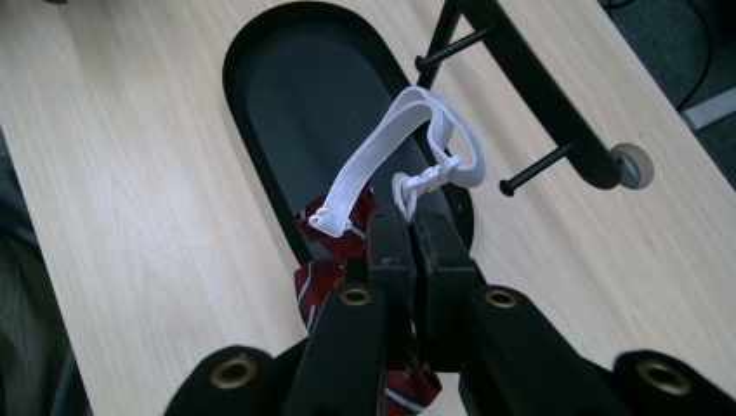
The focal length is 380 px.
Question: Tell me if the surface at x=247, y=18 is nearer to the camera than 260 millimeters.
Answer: No

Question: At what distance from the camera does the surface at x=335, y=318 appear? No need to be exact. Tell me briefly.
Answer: Around 65 millimeters.

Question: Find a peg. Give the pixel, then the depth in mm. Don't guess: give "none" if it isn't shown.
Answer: x=542, y=165, 166 millimeters

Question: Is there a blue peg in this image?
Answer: No

